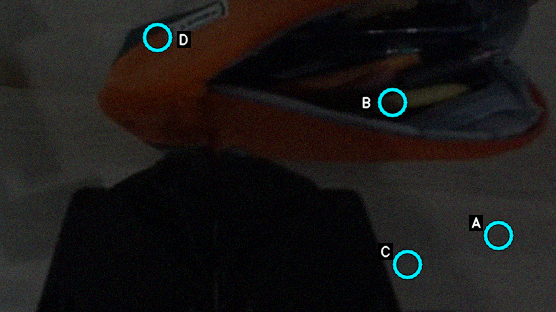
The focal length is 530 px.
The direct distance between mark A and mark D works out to 24.8 centimetres.
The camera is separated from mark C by 36.5 centimetres.
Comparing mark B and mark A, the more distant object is mark A.
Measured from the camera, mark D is 29.1 centimetres away.
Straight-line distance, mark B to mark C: 12.0 centimetres.
